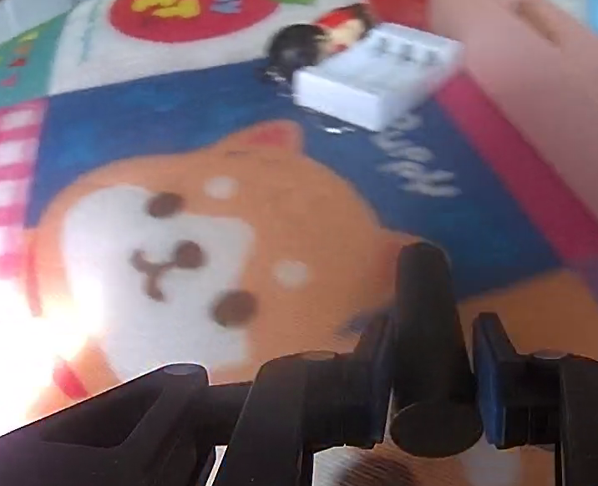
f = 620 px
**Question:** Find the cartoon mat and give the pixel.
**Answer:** 227,210

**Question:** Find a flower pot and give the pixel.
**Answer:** no flower pot in this image

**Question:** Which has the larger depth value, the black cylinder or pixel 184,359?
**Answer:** pixel 184,359

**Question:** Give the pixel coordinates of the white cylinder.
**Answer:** not in this picture

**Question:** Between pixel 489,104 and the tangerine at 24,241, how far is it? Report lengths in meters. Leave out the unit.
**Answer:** no tangerine in this image

